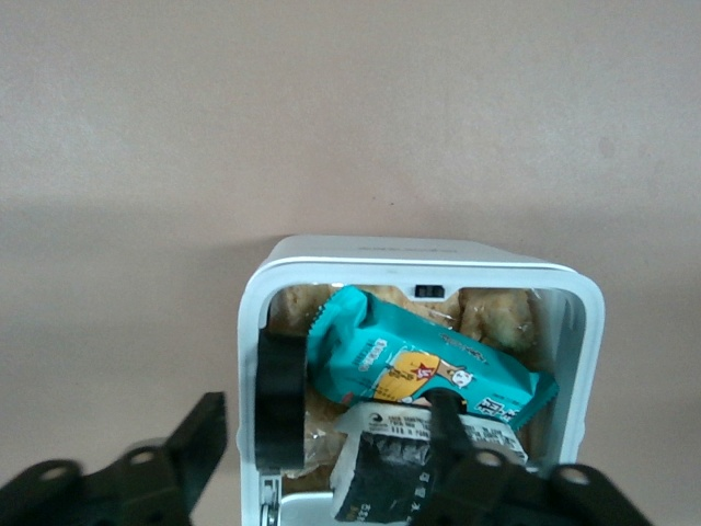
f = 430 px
how far forward along the gripper's pointing direction is the teal packet at (x=428, y=368) relative to the finger tips
Report lengths in inches. -> 0.7 in
Is the robot's tool lined up with the teal packet at (x=428, y=368), allowing 1 in of error? Write 1 for yes and 0 for no. -> 0
